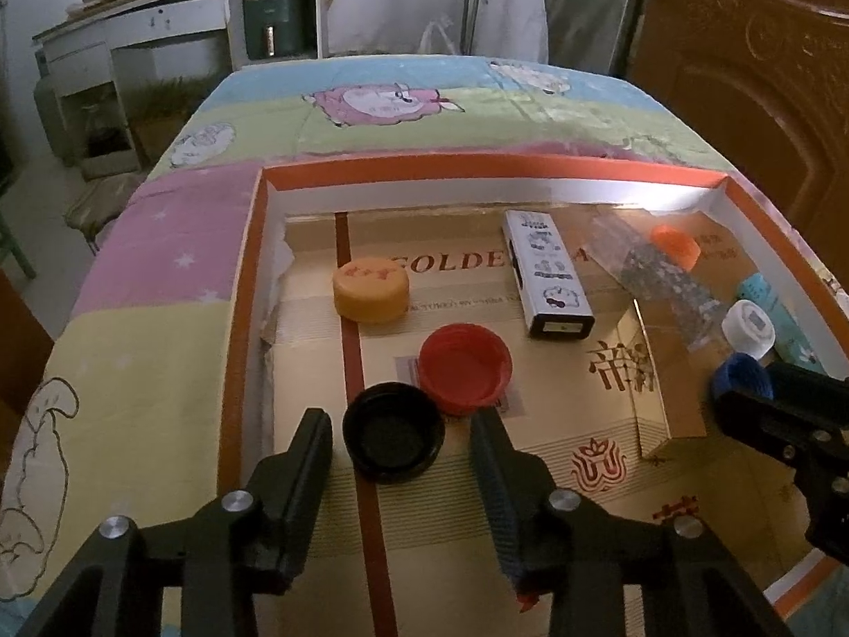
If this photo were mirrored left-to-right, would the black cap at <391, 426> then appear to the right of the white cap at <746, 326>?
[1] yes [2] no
[1] yes
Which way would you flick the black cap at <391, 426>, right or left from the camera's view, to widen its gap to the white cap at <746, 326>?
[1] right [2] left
[2] left
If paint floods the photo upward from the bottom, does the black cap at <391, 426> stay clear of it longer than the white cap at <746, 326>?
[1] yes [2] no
[2] no
